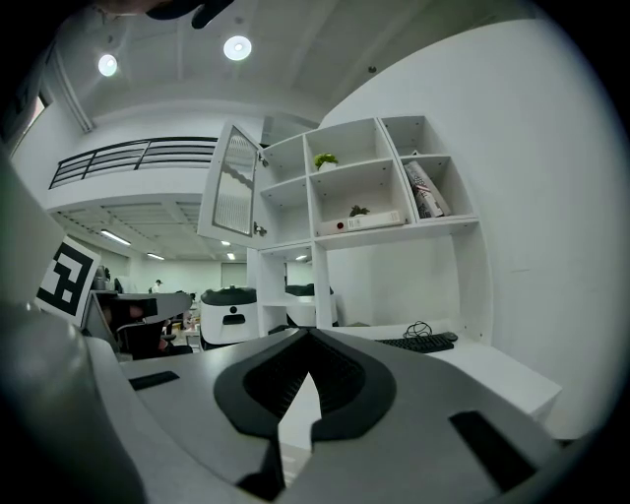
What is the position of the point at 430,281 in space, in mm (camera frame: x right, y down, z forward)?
(727, 148, 756)

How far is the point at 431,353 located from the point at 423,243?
0.645 m

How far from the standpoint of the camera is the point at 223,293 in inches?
40.05

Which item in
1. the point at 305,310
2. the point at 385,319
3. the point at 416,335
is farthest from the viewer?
the point at 305,310

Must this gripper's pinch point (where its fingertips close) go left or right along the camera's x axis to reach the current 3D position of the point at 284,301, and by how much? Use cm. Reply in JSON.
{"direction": "left", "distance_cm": 10.9}

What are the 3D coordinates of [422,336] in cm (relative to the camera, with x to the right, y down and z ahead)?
(54.2, 38.5, 57.0)

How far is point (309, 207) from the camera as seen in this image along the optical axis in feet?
2.040

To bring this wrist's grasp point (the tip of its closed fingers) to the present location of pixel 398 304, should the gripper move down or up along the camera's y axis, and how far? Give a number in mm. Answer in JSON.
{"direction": "down", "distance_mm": 290}

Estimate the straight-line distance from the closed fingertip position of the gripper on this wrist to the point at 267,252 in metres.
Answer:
0.614

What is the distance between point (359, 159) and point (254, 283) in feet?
5.617

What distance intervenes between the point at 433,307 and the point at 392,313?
31.8 centimetres

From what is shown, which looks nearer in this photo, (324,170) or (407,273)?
(324,170)

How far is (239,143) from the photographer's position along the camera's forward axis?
1.954ft

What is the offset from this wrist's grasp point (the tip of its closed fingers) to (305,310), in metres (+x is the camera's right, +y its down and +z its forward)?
(-0.040, 0.431, 1.184)

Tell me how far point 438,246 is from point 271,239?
0.973 meters

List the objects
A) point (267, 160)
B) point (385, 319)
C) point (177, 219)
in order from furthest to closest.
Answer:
point (177, 219) > point (385, 319) > point (267, 160)

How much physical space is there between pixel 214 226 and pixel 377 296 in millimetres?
1170

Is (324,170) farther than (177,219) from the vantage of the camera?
No

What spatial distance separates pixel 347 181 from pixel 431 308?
884 mm

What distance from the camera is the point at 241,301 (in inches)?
41.30

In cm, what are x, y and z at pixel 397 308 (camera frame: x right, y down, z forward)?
(61.9, 37.3, 95.0)

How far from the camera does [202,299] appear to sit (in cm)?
98.8

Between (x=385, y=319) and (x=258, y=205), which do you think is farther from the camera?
(x=385, y=319)

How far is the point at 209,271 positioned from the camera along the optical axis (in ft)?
16.796

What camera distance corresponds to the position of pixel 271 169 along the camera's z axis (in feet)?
2.827

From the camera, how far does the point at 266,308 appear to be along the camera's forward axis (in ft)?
2.170

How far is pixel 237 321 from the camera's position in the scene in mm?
995
